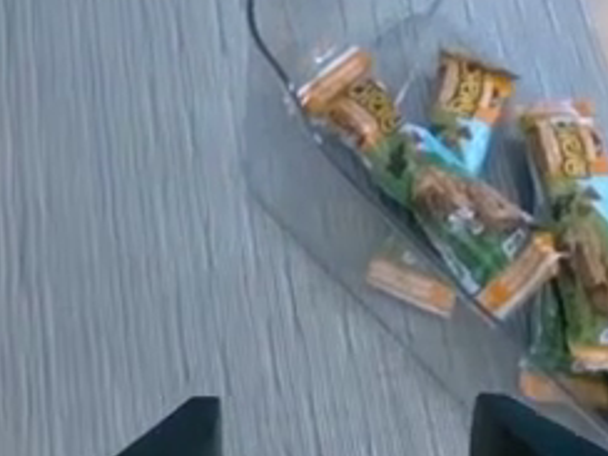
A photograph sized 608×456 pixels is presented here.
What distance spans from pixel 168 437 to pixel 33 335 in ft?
0.81

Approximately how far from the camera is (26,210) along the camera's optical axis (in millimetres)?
339

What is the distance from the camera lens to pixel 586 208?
354mm

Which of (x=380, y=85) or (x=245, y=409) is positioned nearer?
(x=245, y=409)

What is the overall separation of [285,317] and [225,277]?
0.03 meters

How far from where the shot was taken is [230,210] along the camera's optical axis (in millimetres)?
358

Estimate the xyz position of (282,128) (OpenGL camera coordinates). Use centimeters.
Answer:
(-1.0, 4.6, -38.1)

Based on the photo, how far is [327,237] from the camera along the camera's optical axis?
1.191ft

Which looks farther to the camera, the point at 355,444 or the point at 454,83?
the point at 454,83

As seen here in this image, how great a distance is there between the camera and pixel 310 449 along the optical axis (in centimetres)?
32.3

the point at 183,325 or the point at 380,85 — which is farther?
the point at 380,85

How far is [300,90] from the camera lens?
1.265 feet

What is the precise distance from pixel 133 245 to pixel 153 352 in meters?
0.05

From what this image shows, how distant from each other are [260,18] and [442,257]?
150 millimetres

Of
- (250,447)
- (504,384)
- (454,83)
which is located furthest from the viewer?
(454,83)

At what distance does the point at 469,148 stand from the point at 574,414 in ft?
0.41

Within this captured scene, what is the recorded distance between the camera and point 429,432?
1.107 feet

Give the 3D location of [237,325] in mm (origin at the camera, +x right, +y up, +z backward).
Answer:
(-28, -41, -338)

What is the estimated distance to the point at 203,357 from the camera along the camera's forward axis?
0.33 m

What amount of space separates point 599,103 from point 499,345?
0.487 ft

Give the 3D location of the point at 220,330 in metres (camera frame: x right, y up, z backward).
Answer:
(-0.035, -0.043, -0.336)

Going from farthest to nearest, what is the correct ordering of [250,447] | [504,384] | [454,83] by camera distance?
[454,83] > [504,384] > [250,447]

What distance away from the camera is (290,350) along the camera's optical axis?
0.34m
